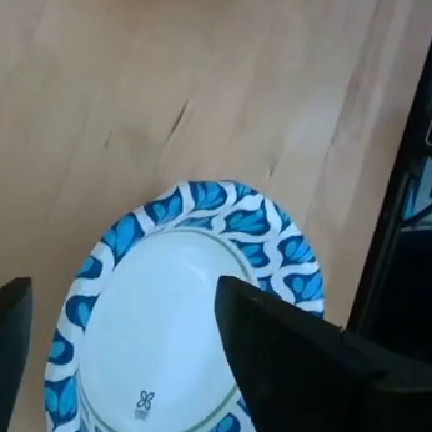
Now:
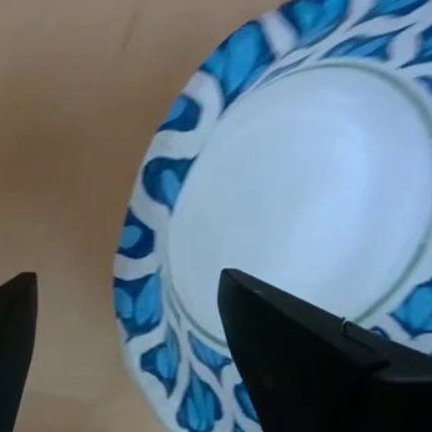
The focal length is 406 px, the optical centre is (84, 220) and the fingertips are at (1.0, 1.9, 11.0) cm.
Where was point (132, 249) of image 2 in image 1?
[59, 358]
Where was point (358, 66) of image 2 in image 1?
[197, 231]
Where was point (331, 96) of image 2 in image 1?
[183, 248]
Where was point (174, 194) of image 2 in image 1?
[85, 319]
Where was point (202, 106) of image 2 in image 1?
[103, 264]
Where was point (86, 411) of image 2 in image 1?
out of view
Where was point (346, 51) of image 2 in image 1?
[187, 224]
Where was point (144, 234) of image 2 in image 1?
[66, 347]
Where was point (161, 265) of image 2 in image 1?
[76, 370]
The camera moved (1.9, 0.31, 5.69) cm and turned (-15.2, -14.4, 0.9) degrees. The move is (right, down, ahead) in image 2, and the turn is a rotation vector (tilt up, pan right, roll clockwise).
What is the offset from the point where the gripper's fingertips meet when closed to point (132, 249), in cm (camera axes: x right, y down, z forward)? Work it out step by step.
In image 1: (59, 358)
Lens distortion: small
Without the rotation = (59, 358) rotated by (15.2, 14.4, -0.9) degrees = (163, 246)
Disparity in x = 163 - 132 = 31 px
Pixels from centre = 163 - 84 = 79 px
Depth = (focal length * move right - pixels from centre * move ahead) / disparity = (406 * 1.9 - 79 * 5.69) / 31 = (771.4 - 449.51) / 31 = 321.89 / 31 = 10.4 cm
Right of the camera = (x - centre x) * depth / focal length = (132 - 84) * 10.4 / 406 = 1.2 cm
Down from the camera = (y - centre y) * depth / focal length = (249 - 220) * 10.4 / 406 = 0.7 cm
From the fingertips = (right, down, depth) - fingertips = (1.2, 0.7, 10.4) - (1.0, 1.9, 11.0) = (0.2, -1.2, -0.6) cm
Is that point where the fingertips would close? maybe
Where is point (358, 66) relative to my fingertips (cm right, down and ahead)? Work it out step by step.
In image 1: (197, 231)
Lens distortion: small
Without the rotation = (197, 231) rotated by (15.2, 14.4, -0.9) degrees = (324, 113)
Disparity in y = 113 - 66 = 47 px
Pixels from centre = 113 - 220 = -107 px
Depth = (focal length * move down - pixels from centre * move ahead) / disparity = (406 * 0.31 - (-107) * 5.69) / 47 = (125.86 - (-608.83)) / 47 = 734.69 / 47 = 15.6 cm
Right of the camera ≈ 10.7 cm
Down from the camera ≈ -6.0 cm
From the fingertips = (right, down, depth) - fingertips = (10.7, -6.0, 15.6) - (1.0, 1.9, 11.0) = (9.7, -7.9, 4.6) cm
Is that point where the fingertips would close? no
